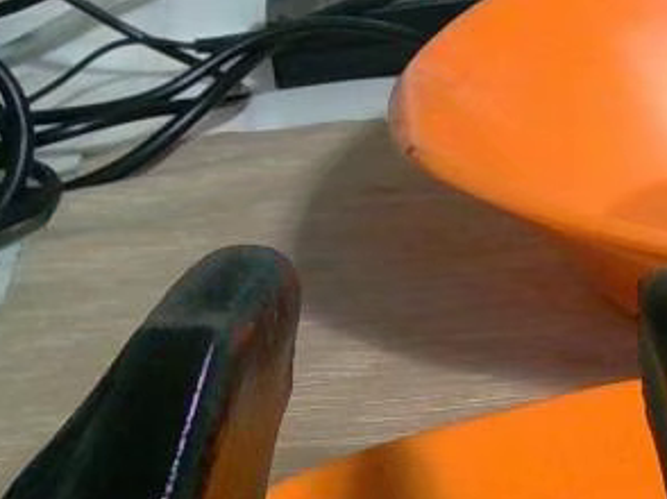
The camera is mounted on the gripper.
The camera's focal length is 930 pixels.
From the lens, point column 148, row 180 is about 33.5 cm away.
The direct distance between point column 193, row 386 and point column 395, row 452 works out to 9.7 cm.
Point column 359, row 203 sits 29.8 cm from the camera.
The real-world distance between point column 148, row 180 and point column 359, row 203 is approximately 8.4 cm.
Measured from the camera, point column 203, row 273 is 9.5 cm away.
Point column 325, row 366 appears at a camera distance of 22.3 cm.
